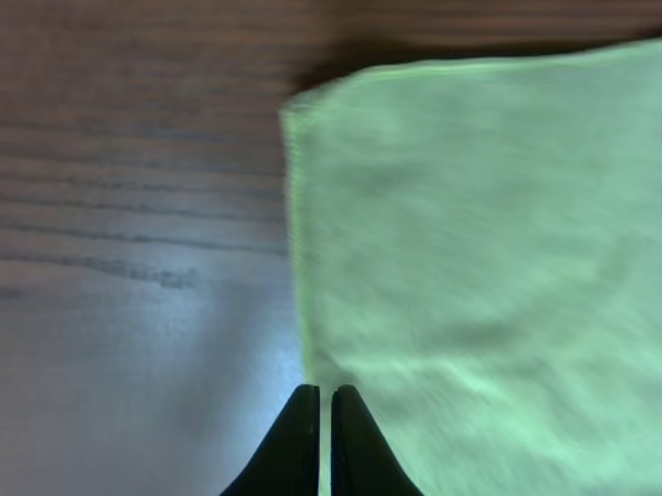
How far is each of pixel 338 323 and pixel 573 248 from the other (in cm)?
11.8

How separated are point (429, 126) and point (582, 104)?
0.066 m

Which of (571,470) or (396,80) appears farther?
(571,470)

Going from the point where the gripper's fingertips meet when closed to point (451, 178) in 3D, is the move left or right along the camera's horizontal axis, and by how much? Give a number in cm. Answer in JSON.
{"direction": "right", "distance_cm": 5.6}

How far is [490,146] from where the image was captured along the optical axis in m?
0.196

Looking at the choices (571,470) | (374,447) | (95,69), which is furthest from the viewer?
(571,470)

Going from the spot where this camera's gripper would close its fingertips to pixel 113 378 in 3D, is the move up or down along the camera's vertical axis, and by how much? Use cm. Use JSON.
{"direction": "down", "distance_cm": 3.3}

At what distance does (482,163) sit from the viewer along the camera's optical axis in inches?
7.80

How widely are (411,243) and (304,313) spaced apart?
0.203 ft

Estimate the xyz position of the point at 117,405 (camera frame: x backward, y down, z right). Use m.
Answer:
(-0.232, 0.083, -0.112)

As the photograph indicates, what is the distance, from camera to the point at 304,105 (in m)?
0.185

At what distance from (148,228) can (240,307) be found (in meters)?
0.057

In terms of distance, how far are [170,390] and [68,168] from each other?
12.0 cm

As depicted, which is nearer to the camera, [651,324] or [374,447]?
[374,447]

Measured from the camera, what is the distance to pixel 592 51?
18.5 centimetres

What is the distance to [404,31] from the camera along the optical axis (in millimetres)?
178

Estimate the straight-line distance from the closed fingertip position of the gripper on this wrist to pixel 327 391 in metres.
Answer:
0.147

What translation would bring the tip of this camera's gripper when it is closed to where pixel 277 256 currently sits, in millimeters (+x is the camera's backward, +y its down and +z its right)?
(-113, -30, -22)

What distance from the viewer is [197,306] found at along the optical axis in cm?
21.5

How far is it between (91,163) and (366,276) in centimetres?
13.1

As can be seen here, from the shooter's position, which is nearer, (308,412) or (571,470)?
(308,412)

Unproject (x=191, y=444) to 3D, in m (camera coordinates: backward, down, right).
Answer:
(-0.244, 0.108, -0.077)

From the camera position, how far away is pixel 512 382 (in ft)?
0.793

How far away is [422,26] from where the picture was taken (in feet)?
0.583

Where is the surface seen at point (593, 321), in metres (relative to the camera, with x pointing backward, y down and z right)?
(-0.231, 0.038, 0.135)

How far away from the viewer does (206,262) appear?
0.207 metres

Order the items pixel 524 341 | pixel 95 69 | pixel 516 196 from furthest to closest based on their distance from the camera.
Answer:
1. pixel 524 341
2. pixel 516 196
3. pixel 95 69
